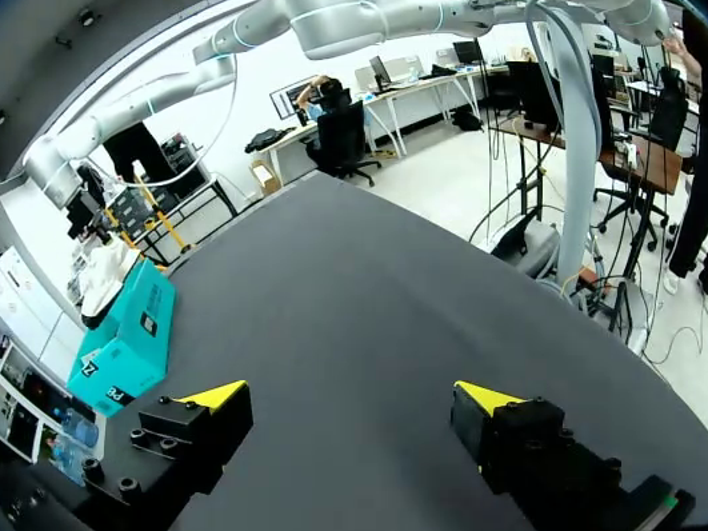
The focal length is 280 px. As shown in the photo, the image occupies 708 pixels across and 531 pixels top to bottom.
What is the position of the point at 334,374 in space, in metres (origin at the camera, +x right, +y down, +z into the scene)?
(-0.029, 0.156, 0.383)

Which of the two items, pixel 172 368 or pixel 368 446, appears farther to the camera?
pixel 172 368

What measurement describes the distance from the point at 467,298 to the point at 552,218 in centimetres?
162.8

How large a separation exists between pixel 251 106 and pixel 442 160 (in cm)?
216.0

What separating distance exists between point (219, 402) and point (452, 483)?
273mm

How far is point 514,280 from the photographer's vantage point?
38.7 cm

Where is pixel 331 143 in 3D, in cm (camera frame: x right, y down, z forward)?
(-20.0, -109.2, 234.8)

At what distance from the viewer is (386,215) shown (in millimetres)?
659

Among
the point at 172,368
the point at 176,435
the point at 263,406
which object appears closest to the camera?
the point at 176,435

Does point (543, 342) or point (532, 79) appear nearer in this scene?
point (543, 342)

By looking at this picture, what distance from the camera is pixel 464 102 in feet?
12.210

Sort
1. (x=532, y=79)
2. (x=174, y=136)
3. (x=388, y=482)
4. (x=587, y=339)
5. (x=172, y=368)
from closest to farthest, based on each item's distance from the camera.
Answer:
(x=388, y=482) < (x=587, y=339) < (x=172, y=368) < (x=532, y=79) < (x=174, y=136)

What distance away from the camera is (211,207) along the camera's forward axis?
121.58 inches

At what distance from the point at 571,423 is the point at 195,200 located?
3.626 meters

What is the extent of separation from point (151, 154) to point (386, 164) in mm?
2385

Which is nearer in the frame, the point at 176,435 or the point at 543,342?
the point at 176,435

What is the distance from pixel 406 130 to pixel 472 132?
3.265 feet

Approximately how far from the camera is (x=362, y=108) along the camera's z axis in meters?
2.222

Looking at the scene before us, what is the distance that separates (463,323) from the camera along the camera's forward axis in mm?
369

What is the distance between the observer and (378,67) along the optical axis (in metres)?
2.655

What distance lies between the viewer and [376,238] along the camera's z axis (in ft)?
1.968

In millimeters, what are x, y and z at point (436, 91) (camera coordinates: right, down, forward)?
(1226, -2614, 3503)

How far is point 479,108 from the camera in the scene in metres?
3.612
